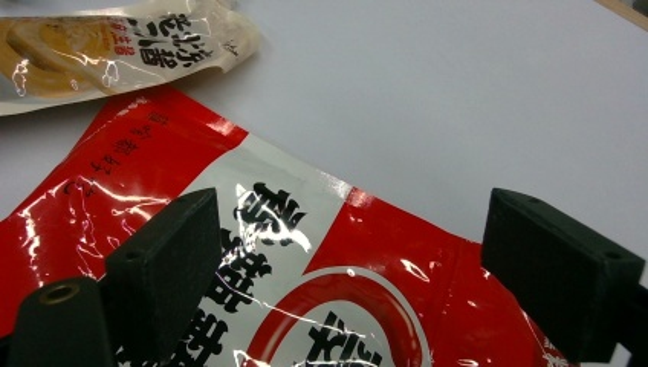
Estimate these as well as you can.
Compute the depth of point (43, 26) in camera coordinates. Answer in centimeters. 15.6 cm.
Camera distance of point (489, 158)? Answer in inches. Depth: 7.4 in.
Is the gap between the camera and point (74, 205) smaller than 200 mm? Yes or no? Yes.
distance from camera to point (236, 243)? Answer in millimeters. It's 134 mm away.
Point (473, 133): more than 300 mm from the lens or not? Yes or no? No.
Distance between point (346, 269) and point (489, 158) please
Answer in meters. My estimate is 0.110 m.
